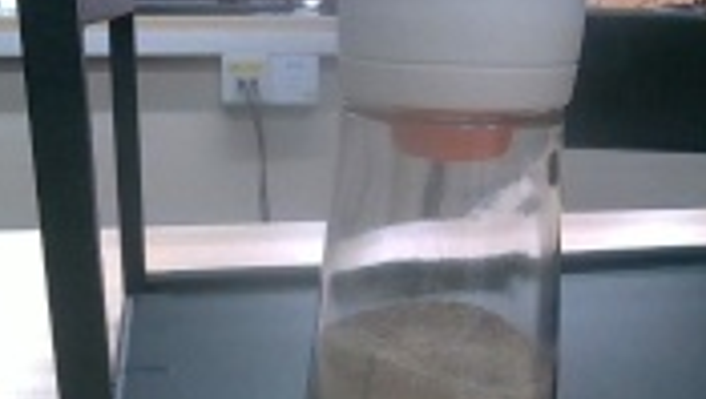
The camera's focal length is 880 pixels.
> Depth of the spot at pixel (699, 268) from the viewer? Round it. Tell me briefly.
About 0.49 m.
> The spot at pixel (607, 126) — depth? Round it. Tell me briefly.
About 1.20 m.
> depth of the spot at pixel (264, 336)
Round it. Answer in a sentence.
I'd estimate 0.37 m.
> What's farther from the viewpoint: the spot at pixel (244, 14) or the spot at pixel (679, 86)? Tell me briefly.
The spot at pixel (244, 14).
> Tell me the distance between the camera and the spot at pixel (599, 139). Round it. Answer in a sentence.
Its depth is about 1.22 m.
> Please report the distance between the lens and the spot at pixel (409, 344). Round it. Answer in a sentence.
I'd say 0.23 m.
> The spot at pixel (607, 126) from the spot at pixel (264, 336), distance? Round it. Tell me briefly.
Around 0.92 m, point to point.
